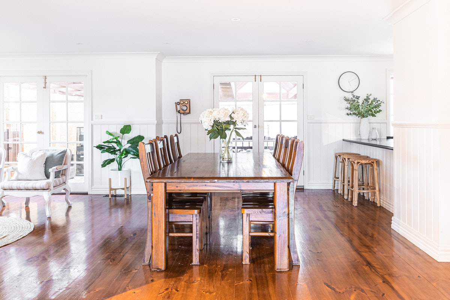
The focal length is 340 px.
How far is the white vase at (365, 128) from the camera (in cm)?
570.7
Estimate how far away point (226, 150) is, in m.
3.52
